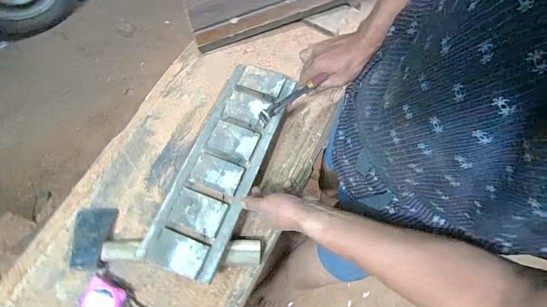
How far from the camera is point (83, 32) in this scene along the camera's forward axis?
1683 mm

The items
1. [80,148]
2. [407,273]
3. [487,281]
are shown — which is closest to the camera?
[487,281]

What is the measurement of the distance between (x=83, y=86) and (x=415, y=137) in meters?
1.822

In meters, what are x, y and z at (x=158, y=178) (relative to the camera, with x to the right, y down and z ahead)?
(-0.236, 0.051, 0.646)

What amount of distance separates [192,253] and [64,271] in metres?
0.263

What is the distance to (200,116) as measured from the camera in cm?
69.9

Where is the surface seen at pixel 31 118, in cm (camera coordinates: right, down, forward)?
(-121.4, -17.4, 155.8)

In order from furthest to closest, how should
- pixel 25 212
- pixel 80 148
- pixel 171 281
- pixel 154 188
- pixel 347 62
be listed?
1. pixel 80 148
2. pixel 25 212
3. pixel 154 188
4. pixel 171 281
5. pixel 347 62

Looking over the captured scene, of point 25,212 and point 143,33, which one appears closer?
point 25,212

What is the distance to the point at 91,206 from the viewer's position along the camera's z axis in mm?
611

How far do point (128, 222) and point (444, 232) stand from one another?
1.771 feet

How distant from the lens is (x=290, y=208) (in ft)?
1.521

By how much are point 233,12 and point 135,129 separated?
0.349 metres

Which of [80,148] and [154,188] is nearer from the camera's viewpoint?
[154,188]

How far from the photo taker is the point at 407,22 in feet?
1.251

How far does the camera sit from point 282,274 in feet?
3.997

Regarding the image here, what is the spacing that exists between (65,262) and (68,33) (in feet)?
5.099

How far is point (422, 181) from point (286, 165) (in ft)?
1.159

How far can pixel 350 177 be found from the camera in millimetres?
521

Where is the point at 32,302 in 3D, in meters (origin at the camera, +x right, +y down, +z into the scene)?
(-0.434, 0.268, 0.564)

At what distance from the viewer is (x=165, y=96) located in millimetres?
707

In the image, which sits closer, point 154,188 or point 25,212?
point 154,188

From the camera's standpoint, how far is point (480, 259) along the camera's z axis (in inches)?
13.25
